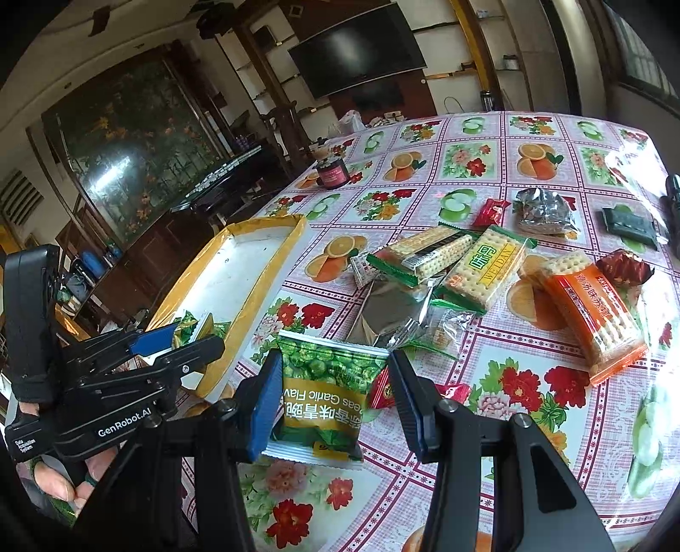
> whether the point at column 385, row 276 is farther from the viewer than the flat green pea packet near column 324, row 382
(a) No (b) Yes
(b) Yes
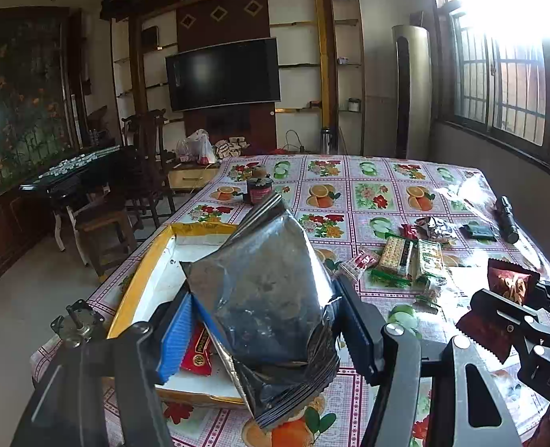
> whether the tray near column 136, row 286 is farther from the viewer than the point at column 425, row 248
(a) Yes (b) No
(b) No
